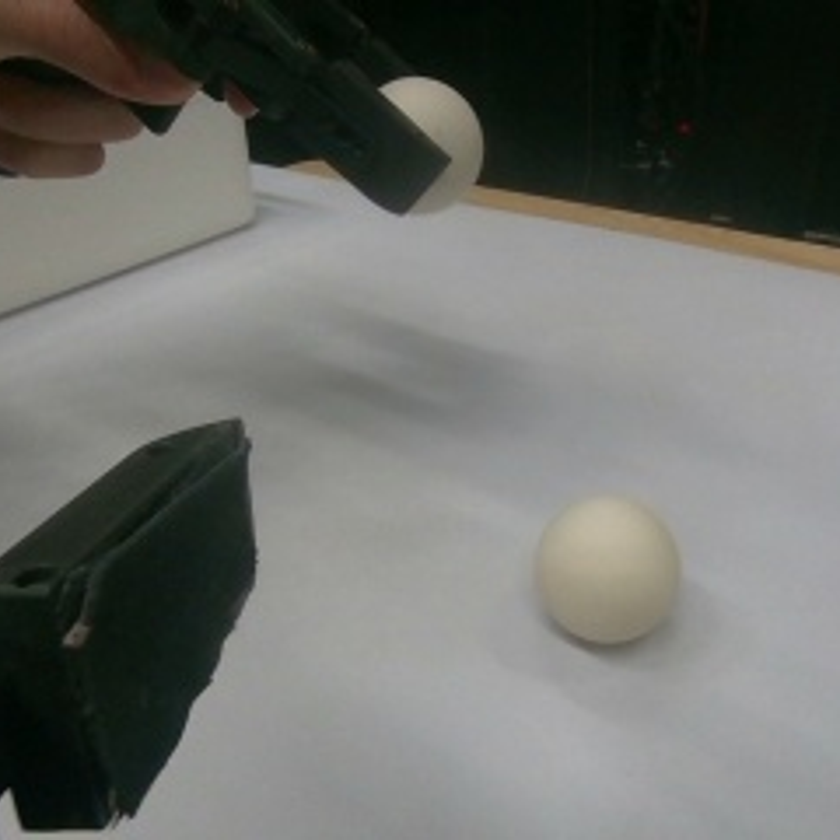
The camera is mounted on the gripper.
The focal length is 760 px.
Which side of the image, left or right, is nearer to the loose ping-pong ball? -> Right.
To hold on to the loose ping-pong ball for as long as possible while panning, which way should the camera go, left or right? -> Right.
